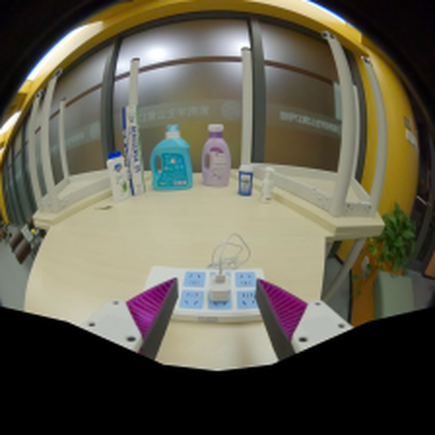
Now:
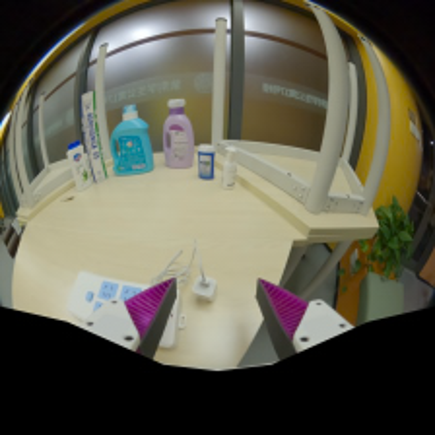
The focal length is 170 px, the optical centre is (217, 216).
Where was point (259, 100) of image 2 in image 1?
[277, 126]
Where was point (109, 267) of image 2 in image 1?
[180, 262]
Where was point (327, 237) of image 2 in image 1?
[348, 235]
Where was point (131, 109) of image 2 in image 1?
[174, 129]
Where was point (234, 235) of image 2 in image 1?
[283, 235]
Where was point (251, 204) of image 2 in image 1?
[288, 213]
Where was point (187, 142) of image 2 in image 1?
[225, 163]
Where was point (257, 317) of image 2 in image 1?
[317, 286]
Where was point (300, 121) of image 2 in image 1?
[312, 145]
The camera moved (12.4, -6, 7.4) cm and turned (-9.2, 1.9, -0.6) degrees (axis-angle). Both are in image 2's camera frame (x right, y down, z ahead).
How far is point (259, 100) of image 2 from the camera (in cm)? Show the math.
In image 1: (277, 126)
Lens distortion: too large to triangulate
Depth ≈ 72.7 cm
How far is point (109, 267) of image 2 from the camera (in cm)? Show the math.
In image 1: (180, 262)
Lens distortion: too large to triangulate
Depth ≈ 27.6 cm
